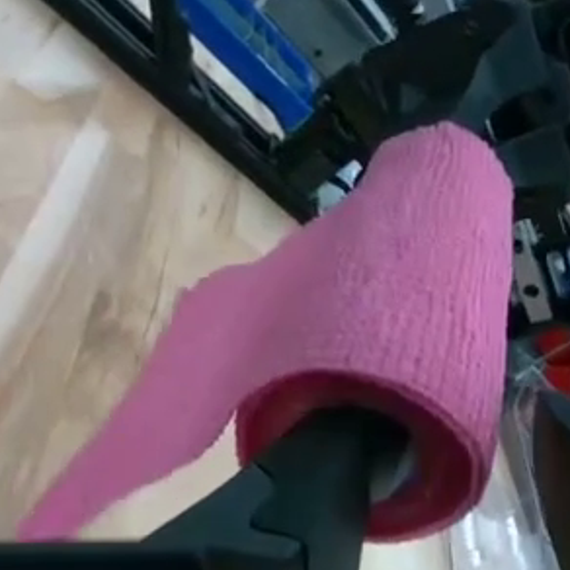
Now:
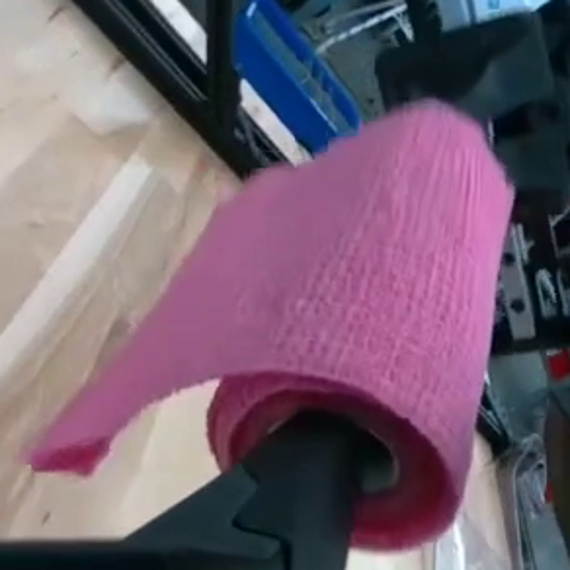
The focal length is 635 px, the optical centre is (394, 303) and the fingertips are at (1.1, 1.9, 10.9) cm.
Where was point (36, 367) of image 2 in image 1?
[21, 351]
